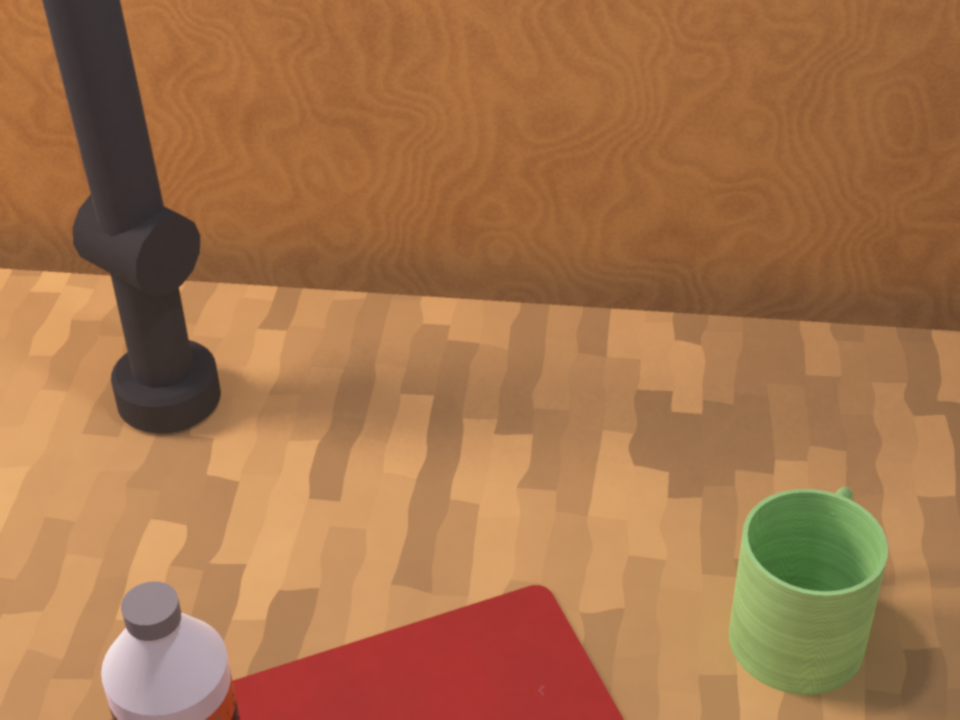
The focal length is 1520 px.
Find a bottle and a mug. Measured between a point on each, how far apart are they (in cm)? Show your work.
Bottle: pixel (166, 662), depth: about 80.8 cm
Mug: pixel (800, 621), depth: about 91.6 cm
Gap in the image plane: about 36.0 cm
Depth gap = 91.6 - 80.8 = 10.8 cm
Total distance = sqrt(gap in the image plane^2 + depth gap^2) = sqrt(36.0^2 + 10.8^2) = 37.6 cm
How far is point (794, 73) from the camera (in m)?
1.141
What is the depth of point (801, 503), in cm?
96.8
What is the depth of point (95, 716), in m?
0.957
